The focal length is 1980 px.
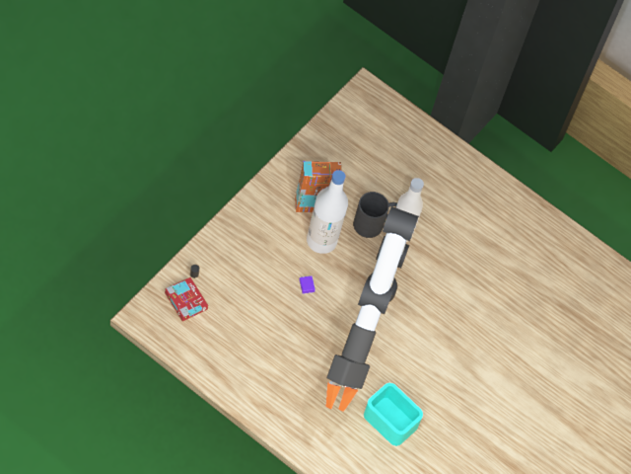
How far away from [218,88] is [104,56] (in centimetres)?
36.2

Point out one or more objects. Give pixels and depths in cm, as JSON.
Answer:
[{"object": "bottle", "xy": [328, 215], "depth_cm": 464.1}, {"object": "bin", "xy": [392, 414], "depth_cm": 460.6}]

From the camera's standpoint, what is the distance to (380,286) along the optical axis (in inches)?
169.91

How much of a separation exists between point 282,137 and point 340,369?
1.751 m

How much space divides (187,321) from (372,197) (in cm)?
54.9

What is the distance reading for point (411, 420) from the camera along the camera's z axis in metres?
4.602

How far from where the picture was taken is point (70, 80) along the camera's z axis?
5.971 metres

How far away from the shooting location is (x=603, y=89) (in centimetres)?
584.2

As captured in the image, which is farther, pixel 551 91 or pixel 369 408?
pixel 551 91

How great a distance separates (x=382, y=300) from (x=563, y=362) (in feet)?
2.072

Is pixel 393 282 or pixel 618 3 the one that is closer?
pixel 393 282

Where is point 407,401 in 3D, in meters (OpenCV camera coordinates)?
(0.213, 0.379, 4.558)

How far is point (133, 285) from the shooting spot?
565.5cm

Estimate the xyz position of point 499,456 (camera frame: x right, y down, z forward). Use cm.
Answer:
(42.7, 51.0, 459.0)

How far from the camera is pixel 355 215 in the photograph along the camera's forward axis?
189.55 inches

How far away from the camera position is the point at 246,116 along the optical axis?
235.82 inches

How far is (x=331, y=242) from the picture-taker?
475.8 centimetres
